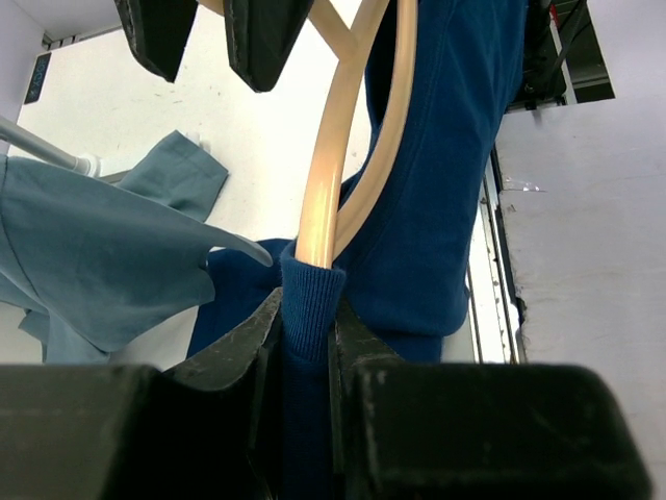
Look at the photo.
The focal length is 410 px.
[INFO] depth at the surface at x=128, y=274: 36 centimeters.
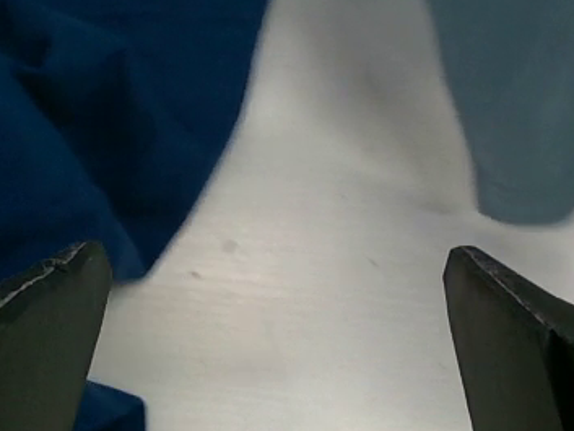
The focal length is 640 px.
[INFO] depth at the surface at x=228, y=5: 30 centimeters.
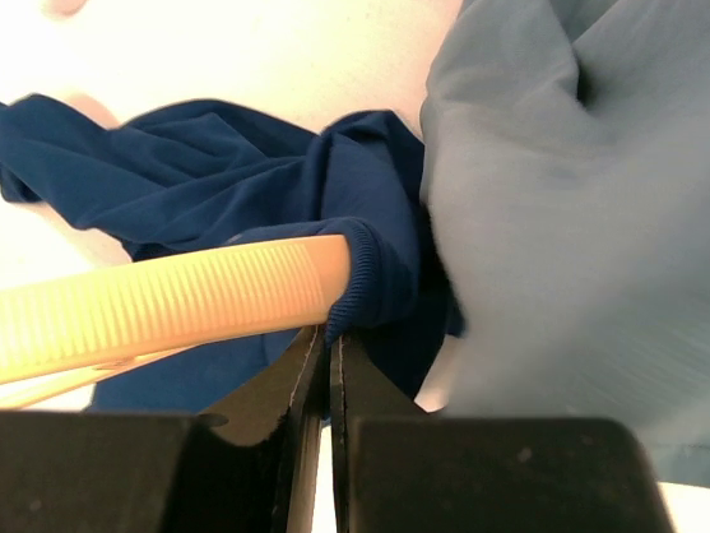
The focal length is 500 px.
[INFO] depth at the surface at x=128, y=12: 38 centimeters.
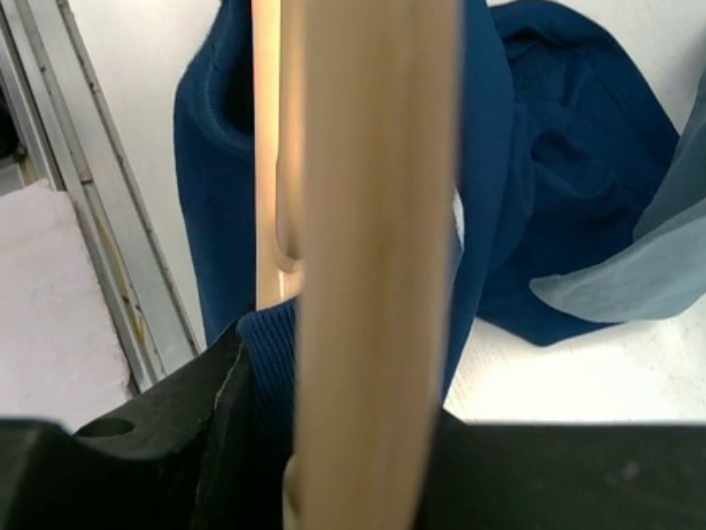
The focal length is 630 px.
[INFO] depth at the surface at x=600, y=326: 39 centimeters.
